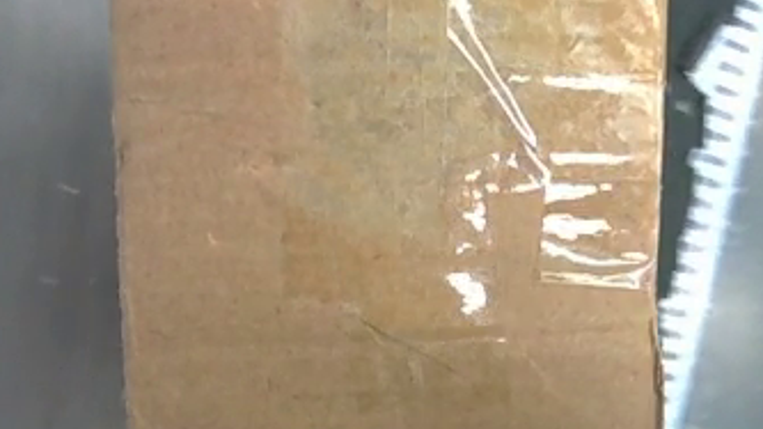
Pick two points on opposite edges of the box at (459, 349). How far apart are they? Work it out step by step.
Real size ~ 6.1 cm
Endpoints: (127, 349), (656, 349)
Size in the image = 656 - 127 = 529 px
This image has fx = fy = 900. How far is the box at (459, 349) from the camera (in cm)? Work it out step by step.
Distance from the camera = focal length * real size / size in the image = 900 * 6.1 / 529 = 10.4 cm
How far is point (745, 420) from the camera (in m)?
0.476
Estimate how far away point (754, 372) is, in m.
0.473
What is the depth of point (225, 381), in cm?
10.1
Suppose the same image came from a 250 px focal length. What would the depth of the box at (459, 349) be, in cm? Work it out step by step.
Distance from the camera = focal length * real size / size in the image = 250 * 6.1 / 529 = 2.9 cm
